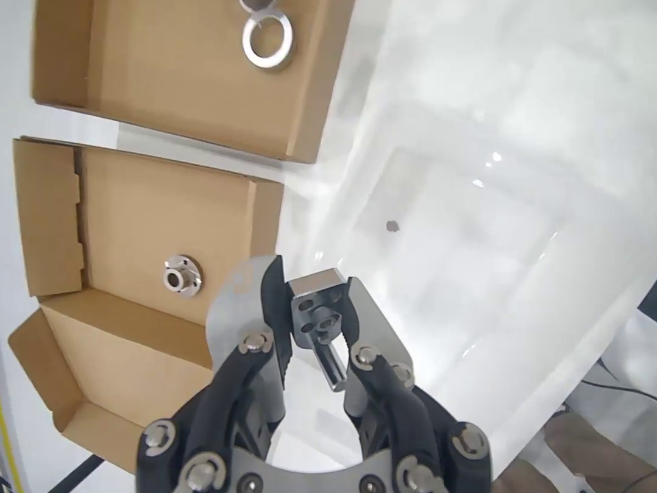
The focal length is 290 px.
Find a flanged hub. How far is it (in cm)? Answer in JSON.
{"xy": [183, 273], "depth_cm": 35.4}
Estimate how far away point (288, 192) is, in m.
0.315
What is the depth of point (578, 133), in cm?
22.3
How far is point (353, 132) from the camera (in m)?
0.275
